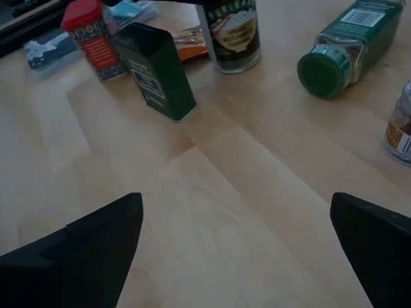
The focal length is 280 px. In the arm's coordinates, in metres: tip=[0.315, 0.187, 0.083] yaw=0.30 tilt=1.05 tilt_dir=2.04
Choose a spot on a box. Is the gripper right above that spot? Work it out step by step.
Box: at (155, 70)
Spot straight below the gripper: (265, 268)
Gap right in the image ≈ -0.066 m
Gap up in the image ≈ 0.148 m
Image right, in the arm's axes = (cos(yaw), sin(yaw)) = (cos(0.30), sin(0.30)) = (0.955, 0.296)
Image up, in the arm's axes = (-sin(yaw), cos(yaw)) = (-0.296, 0.955)
Move = gap right · image right + gap up · image up = -0.066 · (0.955, 0.296) + 0.148 · (-0.296, 0.955) = (-0.107, 0.122) m
New position = tip + move = (0.315, 0.187) + (-0.107, 0.122) = (0.208, 0.309) m
Distance to move = √((-0.107)² + 0.122²) = 0.162 m
Lined up (within 0.02 m)? 0.162 ≥ 0.02, so no
